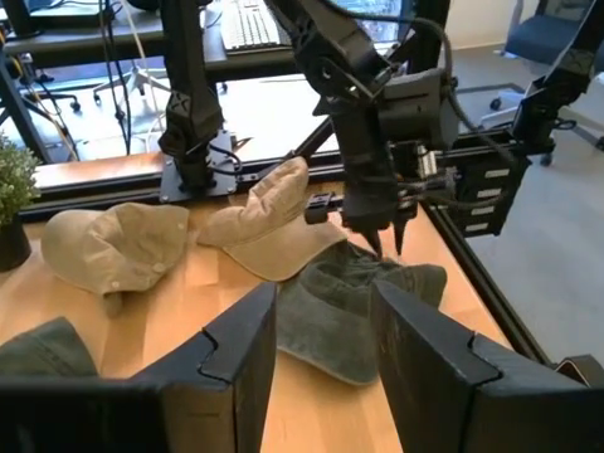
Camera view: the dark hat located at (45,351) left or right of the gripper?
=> Left.
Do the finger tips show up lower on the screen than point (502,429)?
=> No.
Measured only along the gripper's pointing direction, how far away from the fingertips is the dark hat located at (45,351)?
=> The dark hat located at (45,351): 27.2 cm.
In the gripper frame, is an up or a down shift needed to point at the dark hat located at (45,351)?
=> Shift down.
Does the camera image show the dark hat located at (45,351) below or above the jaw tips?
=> In the camera image, the dark hat located at (45,351) is below the jaw tips.
